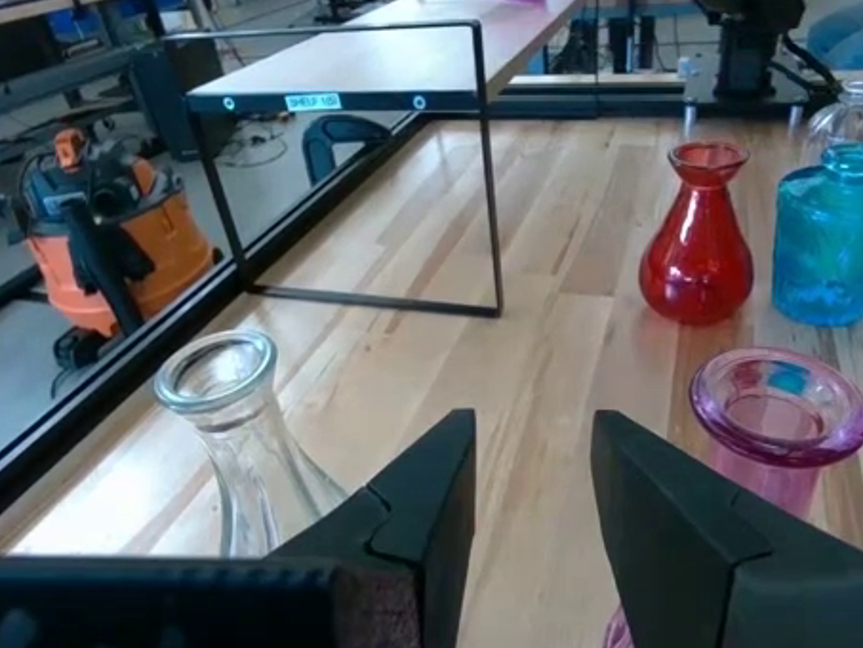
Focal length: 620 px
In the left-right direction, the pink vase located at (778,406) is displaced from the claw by 52 mm to the right.
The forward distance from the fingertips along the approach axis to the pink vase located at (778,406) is 20 mm.
